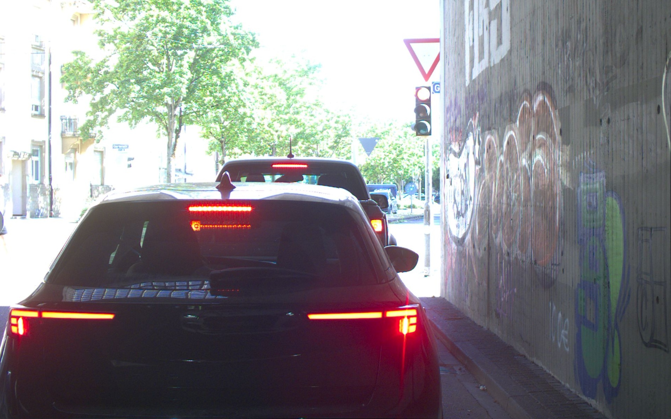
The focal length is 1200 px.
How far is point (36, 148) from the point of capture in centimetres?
5795

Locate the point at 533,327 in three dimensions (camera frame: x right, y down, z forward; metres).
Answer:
(1.67, 1.01, 10.00)

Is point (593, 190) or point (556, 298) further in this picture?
point (556, 298)

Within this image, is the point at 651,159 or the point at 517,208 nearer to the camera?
the point at 651,159

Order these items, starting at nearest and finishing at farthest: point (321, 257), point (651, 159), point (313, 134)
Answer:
point (321, 257) < point (651, 159) < point (313, 134)

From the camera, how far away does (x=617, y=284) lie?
7.23 metres

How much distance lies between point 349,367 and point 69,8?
59615 millimetres

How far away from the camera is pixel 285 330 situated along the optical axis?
4.33m

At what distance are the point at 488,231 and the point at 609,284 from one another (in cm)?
521

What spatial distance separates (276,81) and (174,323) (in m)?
65.5

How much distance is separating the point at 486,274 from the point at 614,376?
5.36 meters

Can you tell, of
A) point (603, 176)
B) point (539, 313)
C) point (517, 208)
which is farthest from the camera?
point (517, 208)

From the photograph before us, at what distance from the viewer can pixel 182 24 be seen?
54.0 meters

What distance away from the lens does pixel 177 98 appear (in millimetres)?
58375

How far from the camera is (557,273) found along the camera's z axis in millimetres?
9182

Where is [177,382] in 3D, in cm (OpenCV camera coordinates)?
(-54, 60, 411)

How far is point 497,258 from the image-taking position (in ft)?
39.2

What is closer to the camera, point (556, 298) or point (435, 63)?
point (556, 298)

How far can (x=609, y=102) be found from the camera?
739 centimetres

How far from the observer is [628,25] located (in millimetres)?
7066

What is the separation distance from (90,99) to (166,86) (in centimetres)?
383

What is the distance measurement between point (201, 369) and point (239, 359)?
142 mm

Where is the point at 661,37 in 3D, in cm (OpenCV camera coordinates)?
(176, -89, 641)
